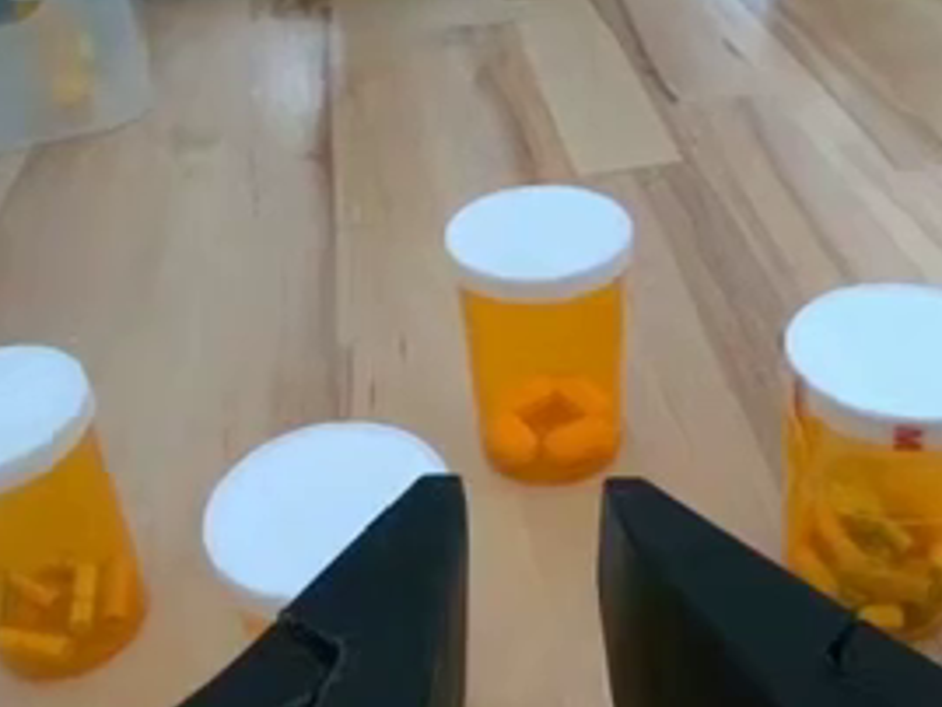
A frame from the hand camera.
I need the width of the white-capped orange bottle at 534,236. Don't use digits.

four centimetres

Can you tell how far the white-capped orange bottle at 534,236 is from the camera? Don't use digits.

twenty-seven centimetres

How far from the camera would you say the round white cap at 316,481 is? Don't use digits.

twenty centimetres

Report the longest visible dimension of the white-capped orange bottle at 534,236. Don't use digits.

eight centimetres

